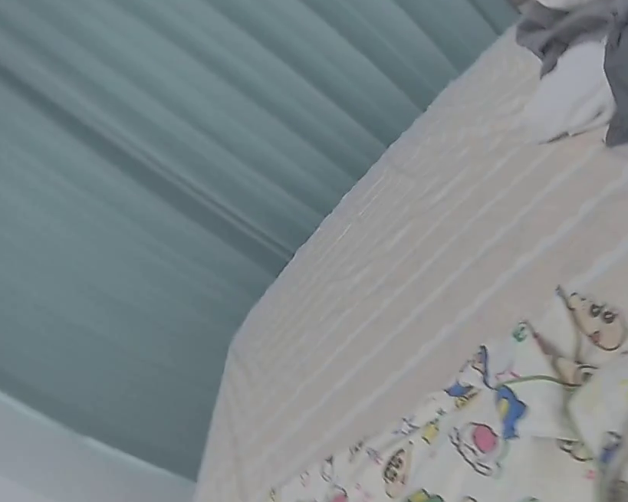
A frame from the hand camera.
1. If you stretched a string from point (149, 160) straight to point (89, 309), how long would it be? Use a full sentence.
The real-world distance between point (149, 160) and point (89, 309) is approximately 78cm.
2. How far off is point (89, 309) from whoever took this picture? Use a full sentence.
The depth at point (89, 309) is 186cm.
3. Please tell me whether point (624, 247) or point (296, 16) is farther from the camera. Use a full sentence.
Comparing point (624, 247) with point (296, 16), the object at greater depth is point (296, 16).
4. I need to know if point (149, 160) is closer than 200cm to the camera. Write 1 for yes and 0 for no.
1
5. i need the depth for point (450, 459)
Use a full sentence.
Point (450, 459) lies at roughly 28cm from the camera.
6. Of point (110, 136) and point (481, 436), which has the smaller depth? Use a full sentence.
In the comparison between point (110, 136) and point (481, 436), the closer to the camera is point (481, 436).
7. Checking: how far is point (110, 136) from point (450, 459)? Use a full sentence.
The real-world distance between point (110, 136) and point (450, 459) is approximately 167cm.
